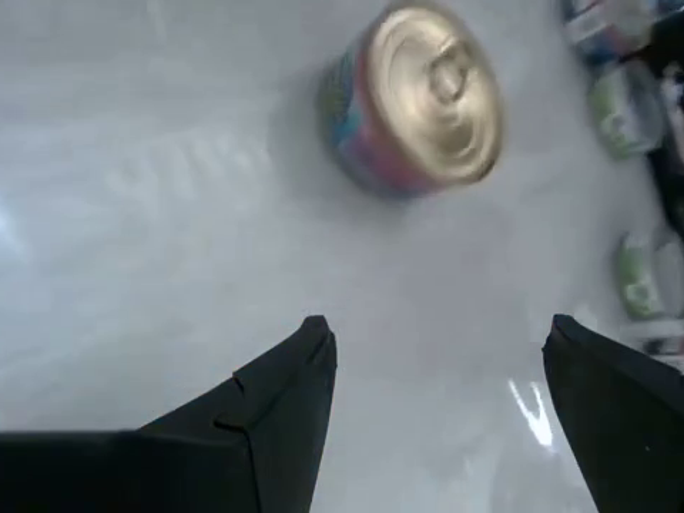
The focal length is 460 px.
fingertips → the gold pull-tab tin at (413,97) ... 0.13 meters.
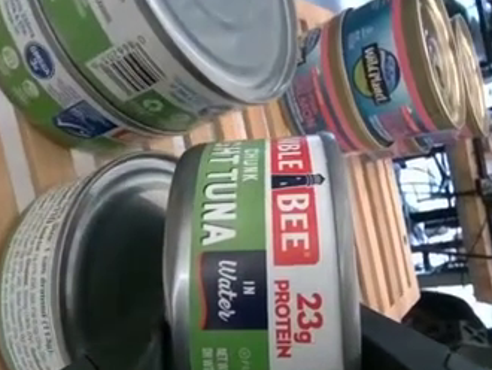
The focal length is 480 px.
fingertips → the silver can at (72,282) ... 0.04 meters.
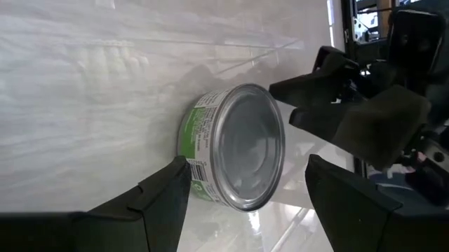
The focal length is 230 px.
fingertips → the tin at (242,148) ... 0.03 meters.
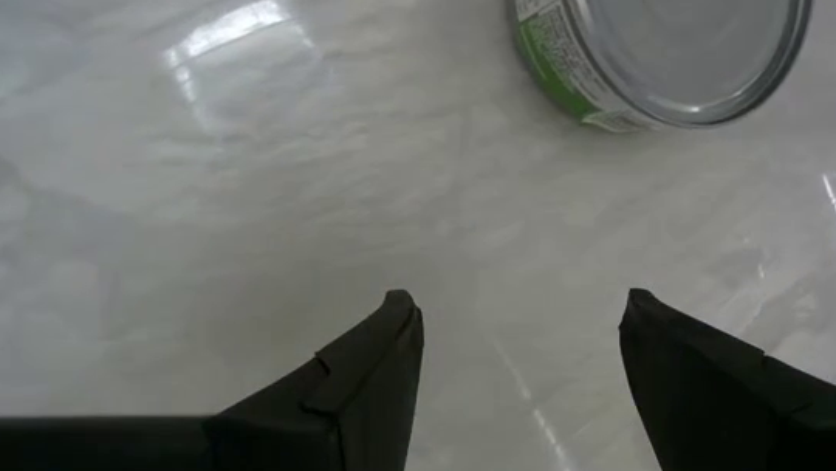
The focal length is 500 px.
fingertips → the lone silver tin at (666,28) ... 0.09 meters.
